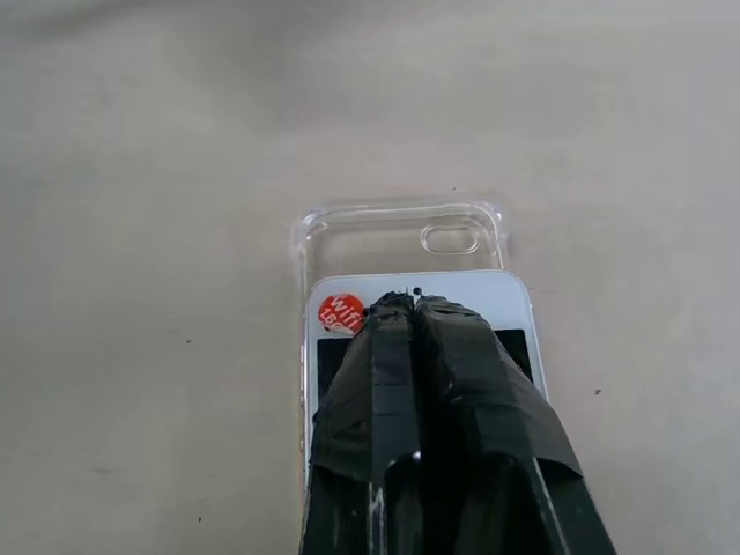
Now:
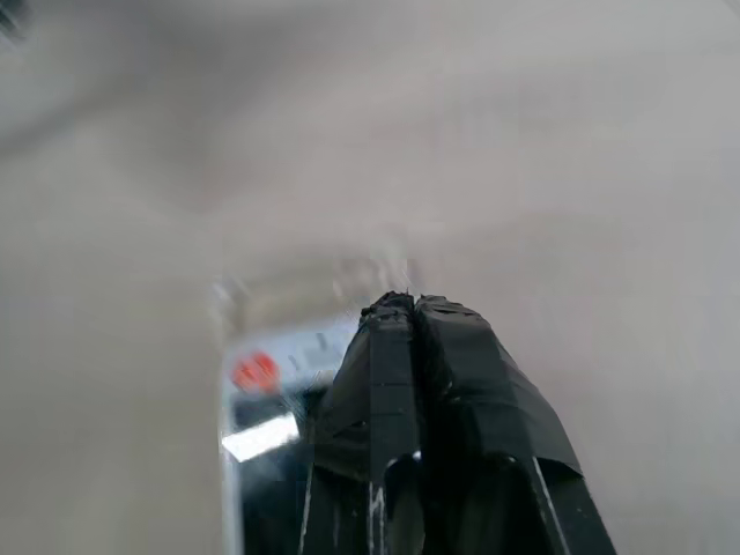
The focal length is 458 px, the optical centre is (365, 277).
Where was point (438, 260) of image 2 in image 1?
[543, 246]
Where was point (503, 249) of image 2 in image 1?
[610, 245]
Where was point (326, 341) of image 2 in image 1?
hidden
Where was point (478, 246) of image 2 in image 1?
[584, 239]
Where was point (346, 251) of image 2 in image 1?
[448, 221]
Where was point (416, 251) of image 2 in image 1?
[521, 233]
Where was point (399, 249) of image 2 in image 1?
[503, 228]
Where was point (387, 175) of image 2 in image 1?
[496, 148]
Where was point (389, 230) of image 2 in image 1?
[494, 206]
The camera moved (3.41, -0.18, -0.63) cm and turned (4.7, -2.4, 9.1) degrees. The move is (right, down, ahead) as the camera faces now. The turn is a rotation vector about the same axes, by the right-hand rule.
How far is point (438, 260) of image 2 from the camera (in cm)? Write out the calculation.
In image 1: (543, 246)
Lens distortion: small
With the camera's turn undone = (543, 246) rotated by (-4.7, 2.4, -9.1) degrees = (560, 254)
Shift in x = 560 − 438 = 122 px
Pixels from centre = 560 − 365 = 195 px
Depth = (focal length × move right − pixels from centre × move ahead) ÷ shift = (458 × 3.41 − 195 × (-0.63)) ÷ 122 = (1561.78 − (-122.85)) ÷ 122 = 1684.63 ÷ 122 = 13.8 cm
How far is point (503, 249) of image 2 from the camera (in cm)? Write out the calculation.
In image 1: (610, 245)
Lens distortion: small
With the camera's turn undone = (610, 245) rotated by (-4.7, 2.4, -9.1) degrees = (628, 242)
Shift in x = 628 − 503 = 125 px
Pixels from centre = 628 − 365 = 263 px
Depth = (focal length × move right − pixels from centre × move ahead) ÷ shift = (458 × 3.41 − 263 × (-0.63)) ÷ 125 = (1561.78 − (-165.69)) ÷ 125 = 1727.47 ÷ 125 = 13.8 cm
